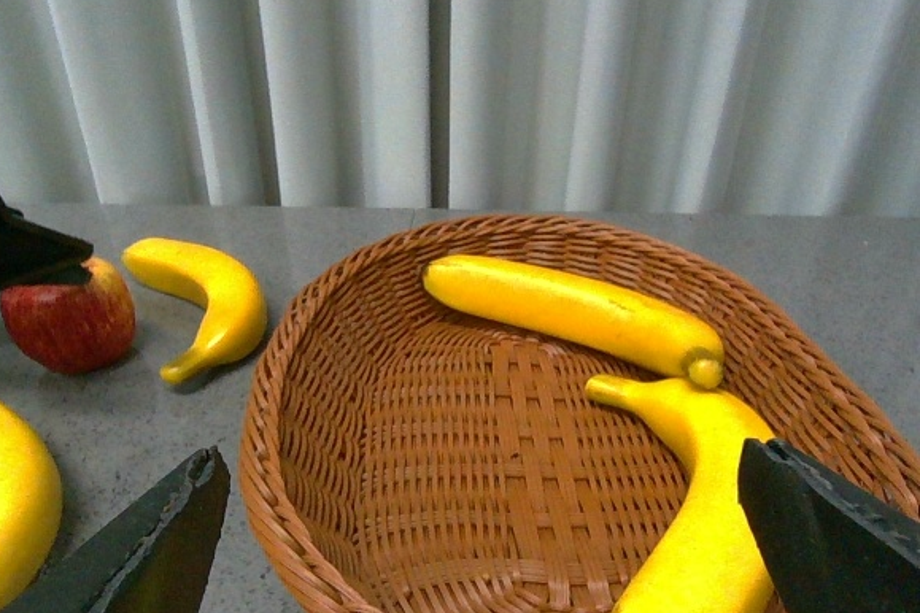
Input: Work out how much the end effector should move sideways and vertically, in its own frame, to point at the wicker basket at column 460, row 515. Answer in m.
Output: right 0.013; down 0.146
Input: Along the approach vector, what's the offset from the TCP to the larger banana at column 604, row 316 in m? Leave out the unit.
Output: 0.236
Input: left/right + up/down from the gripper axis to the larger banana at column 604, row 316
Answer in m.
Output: right 0.100; down 0.110
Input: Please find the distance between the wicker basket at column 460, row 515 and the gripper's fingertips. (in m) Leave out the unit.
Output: 0.191
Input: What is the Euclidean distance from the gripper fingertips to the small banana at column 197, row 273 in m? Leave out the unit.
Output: 0.383
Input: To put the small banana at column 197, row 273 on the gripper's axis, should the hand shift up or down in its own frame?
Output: down
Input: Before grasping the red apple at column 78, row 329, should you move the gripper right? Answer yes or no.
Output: no
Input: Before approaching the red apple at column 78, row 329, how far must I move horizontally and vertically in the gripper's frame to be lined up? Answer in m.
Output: left 0.202; down 0.119
